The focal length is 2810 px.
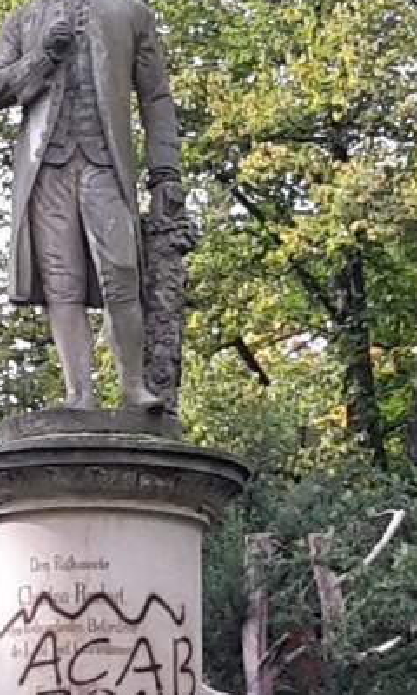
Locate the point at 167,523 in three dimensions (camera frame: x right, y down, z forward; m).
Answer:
(-0.18, 0.80, 12.72)

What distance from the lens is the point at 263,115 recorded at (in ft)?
81.7

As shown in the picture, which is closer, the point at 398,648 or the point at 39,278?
the point at 39,278

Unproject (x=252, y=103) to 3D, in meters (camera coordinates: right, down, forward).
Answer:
(0.39, -2.17, 25.07)

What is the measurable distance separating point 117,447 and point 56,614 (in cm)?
79

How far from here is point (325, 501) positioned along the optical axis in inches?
840

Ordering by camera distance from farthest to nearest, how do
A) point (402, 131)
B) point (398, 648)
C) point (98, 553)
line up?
point (402, 131), point (398, 648), point (98, 553)

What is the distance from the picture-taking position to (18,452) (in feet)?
41.0

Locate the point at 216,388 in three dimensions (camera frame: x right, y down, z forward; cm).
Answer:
(7, 36, 2478)

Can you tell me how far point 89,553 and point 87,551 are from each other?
0.04ft

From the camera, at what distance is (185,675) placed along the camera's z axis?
12.6 m

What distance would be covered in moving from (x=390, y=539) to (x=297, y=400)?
5.61 m

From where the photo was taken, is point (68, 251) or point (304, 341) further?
point (304, 341)

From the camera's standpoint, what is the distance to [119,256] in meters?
13.1

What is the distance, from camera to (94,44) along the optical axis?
13224 mm

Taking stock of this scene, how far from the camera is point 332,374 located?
25596mm

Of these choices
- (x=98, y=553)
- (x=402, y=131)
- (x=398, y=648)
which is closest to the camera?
(x=98, y=553)

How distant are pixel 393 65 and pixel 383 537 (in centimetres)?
602

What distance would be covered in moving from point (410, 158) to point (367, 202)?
90cm

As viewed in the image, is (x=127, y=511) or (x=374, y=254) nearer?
(x=127, y=511)

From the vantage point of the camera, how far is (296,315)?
86.0 ft

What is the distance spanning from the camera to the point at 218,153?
25.9 m

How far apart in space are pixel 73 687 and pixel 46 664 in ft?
0.52
